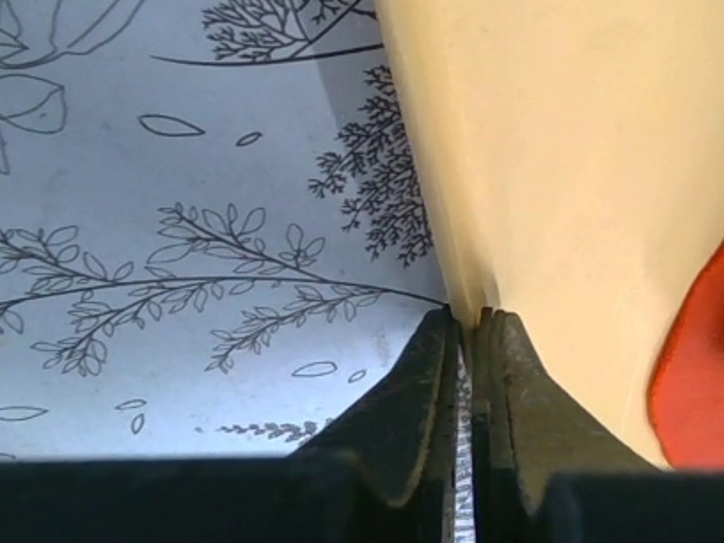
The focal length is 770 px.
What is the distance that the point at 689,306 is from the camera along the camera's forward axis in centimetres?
16.7

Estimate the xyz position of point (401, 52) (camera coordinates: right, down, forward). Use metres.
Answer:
(0.006, -0.033, 0.115)

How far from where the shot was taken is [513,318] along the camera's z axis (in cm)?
13.1

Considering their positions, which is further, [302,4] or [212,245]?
[212,245]

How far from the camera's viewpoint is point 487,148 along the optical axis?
0.424ft

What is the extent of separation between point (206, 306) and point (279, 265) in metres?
0.015

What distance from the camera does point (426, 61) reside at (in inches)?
4.59

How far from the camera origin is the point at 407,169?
0.130m

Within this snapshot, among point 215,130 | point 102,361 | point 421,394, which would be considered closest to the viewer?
point 421,394

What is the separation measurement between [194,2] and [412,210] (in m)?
0.050

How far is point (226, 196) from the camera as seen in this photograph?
12.6 cm

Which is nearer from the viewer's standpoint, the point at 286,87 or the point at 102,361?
the point at 286,87

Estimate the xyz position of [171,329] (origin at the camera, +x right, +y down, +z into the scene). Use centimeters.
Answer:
(-3.2, 1.0, 14.1)

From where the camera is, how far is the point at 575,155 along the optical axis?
0.134 m

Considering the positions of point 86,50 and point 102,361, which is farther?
point 102,361

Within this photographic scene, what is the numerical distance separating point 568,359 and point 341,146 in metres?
0.078

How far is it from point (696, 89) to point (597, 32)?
2.6 cm

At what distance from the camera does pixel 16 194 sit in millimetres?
119

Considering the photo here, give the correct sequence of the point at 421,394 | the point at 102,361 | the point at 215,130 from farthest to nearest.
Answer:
1. the point at 102,361
2. the point at 215,130
3. the point at 421,394

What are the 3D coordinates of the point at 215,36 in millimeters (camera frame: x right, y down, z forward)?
(-20, -33, 109)

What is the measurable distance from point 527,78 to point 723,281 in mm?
77

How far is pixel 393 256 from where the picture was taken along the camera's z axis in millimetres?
142

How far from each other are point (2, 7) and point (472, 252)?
0.083 meters
